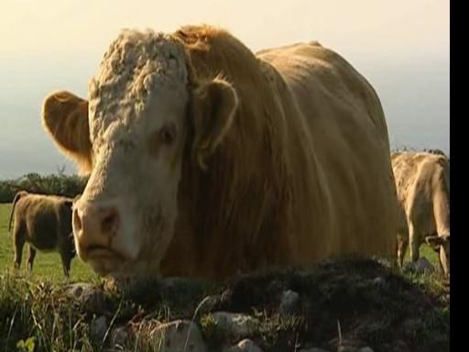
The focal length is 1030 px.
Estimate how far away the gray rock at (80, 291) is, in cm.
509.4
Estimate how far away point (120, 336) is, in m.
4.766
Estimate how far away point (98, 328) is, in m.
4.836
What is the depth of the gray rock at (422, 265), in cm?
651.0
